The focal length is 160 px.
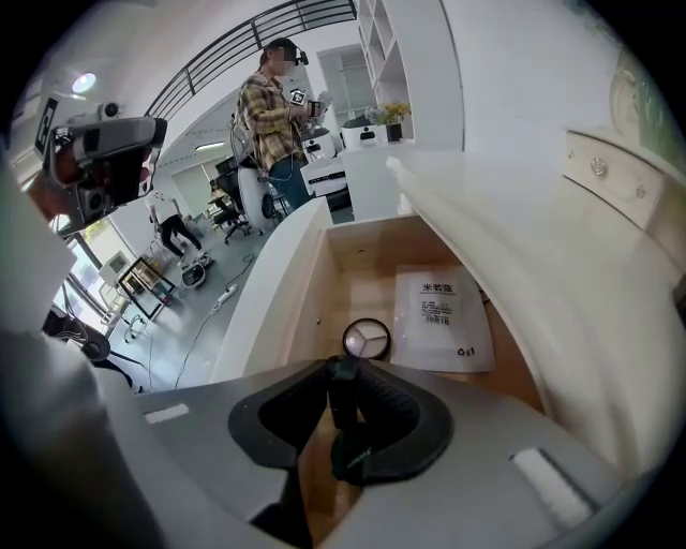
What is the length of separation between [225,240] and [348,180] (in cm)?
273.9

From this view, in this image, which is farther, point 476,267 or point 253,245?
point 253,245

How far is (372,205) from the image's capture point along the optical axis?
81.2cm

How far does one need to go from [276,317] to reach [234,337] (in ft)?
0.101

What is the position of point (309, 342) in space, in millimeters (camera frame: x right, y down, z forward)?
(-30, 57, 138)

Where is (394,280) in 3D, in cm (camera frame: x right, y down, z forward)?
(7.4, 0.2, 22.7)

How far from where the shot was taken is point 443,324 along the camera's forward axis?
0.162 metres

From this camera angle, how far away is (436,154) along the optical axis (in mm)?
218

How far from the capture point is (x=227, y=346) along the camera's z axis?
0.086 meters

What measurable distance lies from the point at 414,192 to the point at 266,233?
2.572 m

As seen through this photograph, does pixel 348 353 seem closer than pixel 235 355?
No

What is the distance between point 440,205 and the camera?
0.089 meters

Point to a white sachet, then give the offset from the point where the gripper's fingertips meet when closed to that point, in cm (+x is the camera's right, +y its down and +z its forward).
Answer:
(442,318), offset (12.0, -0.7, 6.0)

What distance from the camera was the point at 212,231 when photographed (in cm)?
319.3

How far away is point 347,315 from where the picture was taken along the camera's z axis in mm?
205

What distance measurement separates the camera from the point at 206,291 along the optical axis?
1.603 m

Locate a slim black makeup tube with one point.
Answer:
(344, 405)

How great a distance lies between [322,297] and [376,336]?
73 millimetres

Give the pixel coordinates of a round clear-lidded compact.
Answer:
(367, 340)

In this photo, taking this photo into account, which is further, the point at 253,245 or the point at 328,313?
the point at 253,245
